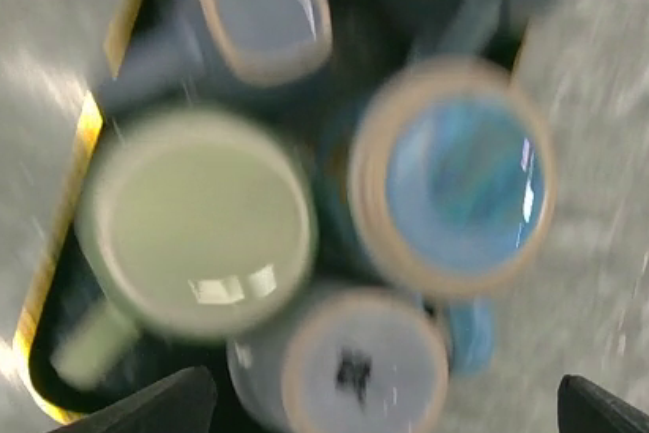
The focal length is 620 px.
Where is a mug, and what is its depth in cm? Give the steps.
Position in the image: (196, 226)
Endpoints: (77, 238), (305, 276)
Size in pixels = √((305 - 77)² + (276 - 238)²) = 231 px
Real size ≈ 7.8 cm
Depth = focal length · real size / size in pixels = 620 · 7.8 / 231 = 20.9 cm
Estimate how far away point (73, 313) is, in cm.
28.0
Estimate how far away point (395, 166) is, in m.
0.208
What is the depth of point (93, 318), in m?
0.227
